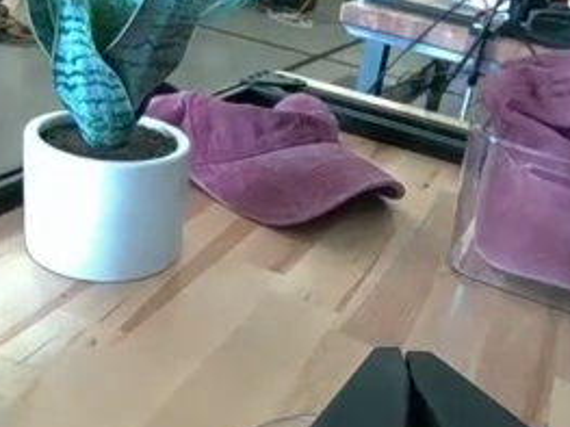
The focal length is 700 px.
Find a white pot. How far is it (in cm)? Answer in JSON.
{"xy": [105, 196], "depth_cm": 39.3}
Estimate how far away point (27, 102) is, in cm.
326.9
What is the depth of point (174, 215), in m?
0.431
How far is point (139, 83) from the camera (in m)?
0.397
